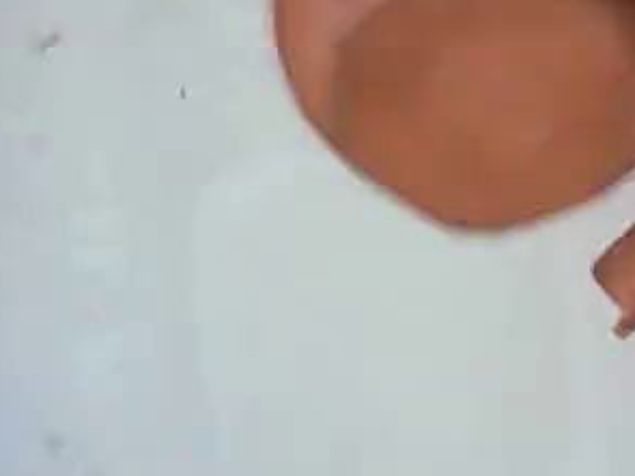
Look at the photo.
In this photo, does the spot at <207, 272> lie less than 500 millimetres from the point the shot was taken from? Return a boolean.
true
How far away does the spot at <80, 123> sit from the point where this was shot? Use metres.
0.26 metres
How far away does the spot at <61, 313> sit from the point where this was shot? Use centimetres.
25 centimetres
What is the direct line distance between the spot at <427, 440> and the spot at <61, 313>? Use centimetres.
11 centimetres
